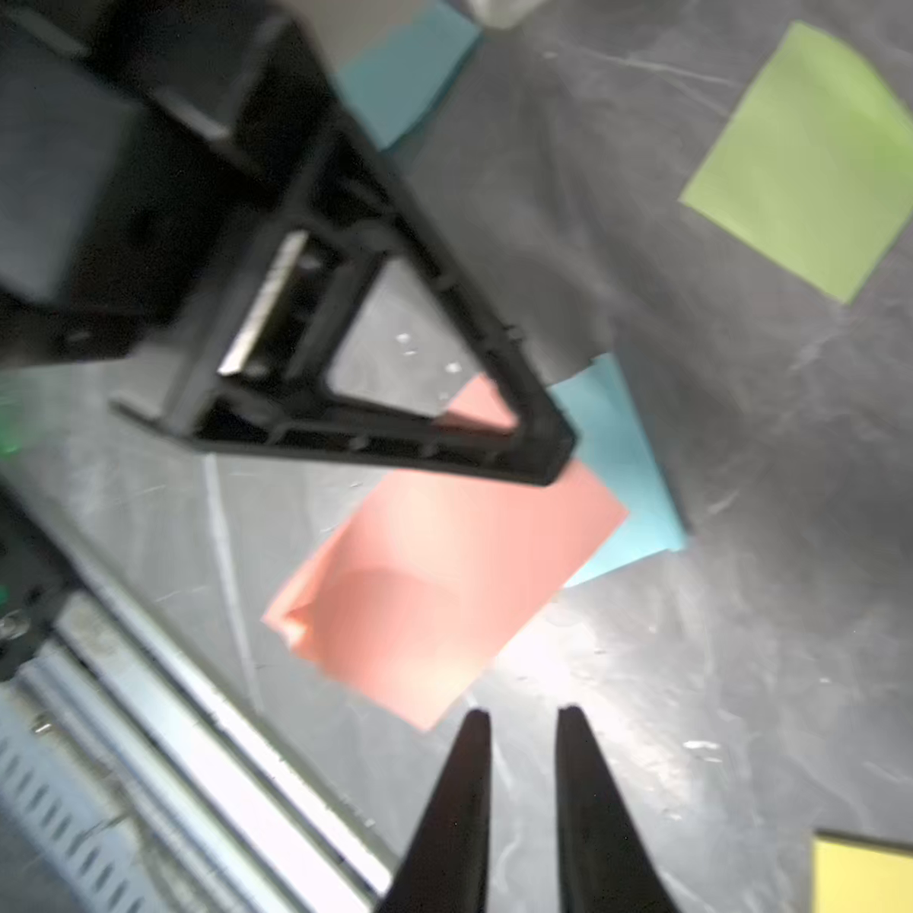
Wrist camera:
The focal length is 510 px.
A box must be placed so both the green square and the pink page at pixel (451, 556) are to its left in the image. Which one should it sit just beside, the pink page or the green square? Answer: The green square
Starting at the green square in the picture, which horizontal direction leads away from the pink page, left or right? Answer: Right
Relative to the pink page, does the green square belong to the background or the foreground of the shot? Answer: The background
If the pink page were put where the green square is and the green square where the pink page is, would the green square be moving away from the camera? Answer: No
